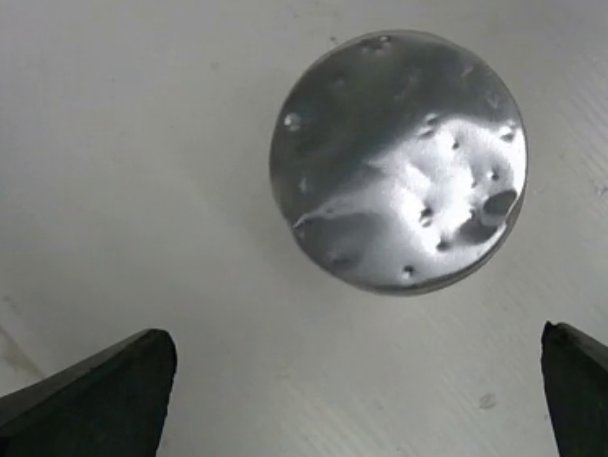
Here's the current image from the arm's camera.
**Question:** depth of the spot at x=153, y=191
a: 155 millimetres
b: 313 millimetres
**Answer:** b

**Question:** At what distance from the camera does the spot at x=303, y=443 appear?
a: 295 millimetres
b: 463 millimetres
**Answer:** a

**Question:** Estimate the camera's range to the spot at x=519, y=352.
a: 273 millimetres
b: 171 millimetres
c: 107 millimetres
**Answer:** a

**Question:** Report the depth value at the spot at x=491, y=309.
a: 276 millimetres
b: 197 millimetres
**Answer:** a

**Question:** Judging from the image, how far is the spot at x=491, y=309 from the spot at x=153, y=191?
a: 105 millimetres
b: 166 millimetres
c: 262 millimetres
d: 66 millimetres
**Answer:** b

